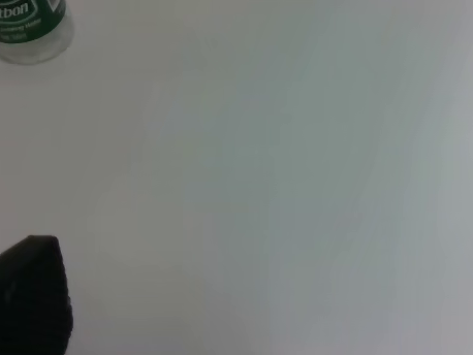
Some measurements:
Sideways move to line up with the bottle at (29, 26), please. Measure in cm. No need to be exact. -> left 17
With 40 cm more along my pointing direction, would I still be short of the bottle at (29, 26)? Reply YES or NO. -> NO.
